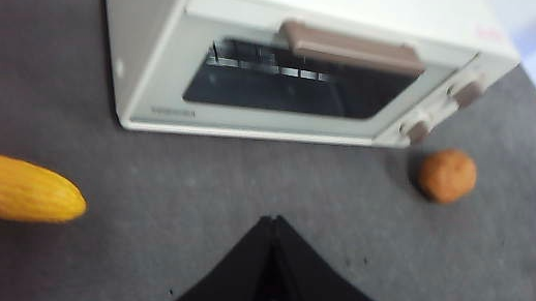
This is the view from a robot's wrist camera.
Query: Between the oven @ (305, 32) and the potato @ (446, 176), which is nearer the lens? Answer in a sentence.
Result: That would be the oven.
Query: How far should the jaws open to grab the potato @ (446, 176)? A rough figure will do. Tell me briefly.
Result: Something like 3 inches.
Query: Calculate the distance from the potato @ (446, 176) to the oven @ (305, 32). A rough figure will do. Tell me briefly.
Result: Close to 13 inches.
